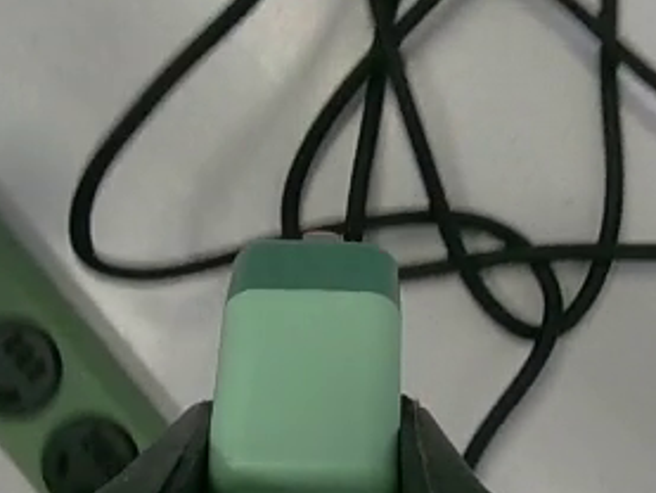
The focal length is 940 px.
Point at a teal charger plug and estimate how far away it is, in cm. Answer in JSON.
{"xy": [309, 359], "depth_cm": 13.3}
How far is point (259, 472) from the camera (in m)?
0.12
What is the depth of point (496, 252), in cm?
34.6
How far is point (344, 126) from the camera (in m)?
0.36
